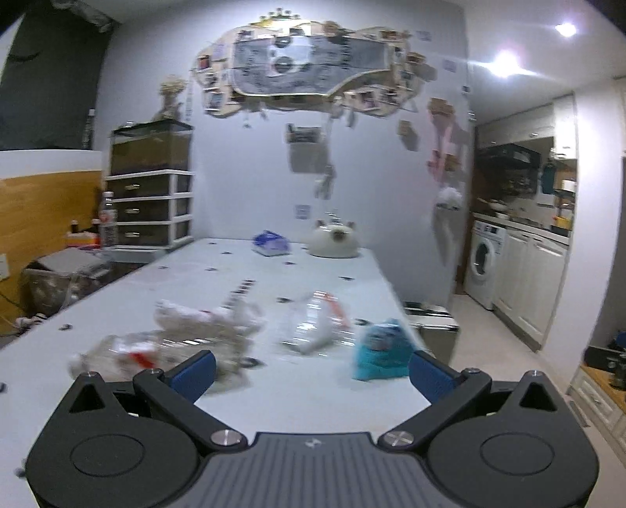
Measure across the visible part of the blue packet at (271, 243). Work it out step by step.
True size ≈ 12.9 cm
Opposite edges: (252, 243), (289, 243)
Size in pixels = 289 - 252 = 37 px
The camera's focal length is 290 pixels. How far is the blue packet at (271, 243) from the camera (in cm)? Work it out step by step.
Depth = focal length * true size / size in pixels = 290 * 12.9 / 37 = 101.1 cm
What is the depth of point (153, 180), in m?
0.901
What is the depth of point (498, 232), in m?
2.350
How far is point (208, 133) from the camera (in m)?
1.041
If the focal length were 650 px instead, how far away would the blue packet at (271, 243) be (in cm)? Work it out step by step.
Depth = focal length * true size / size in pixels = 650 * 12.9 / 37 = 226.6 cm
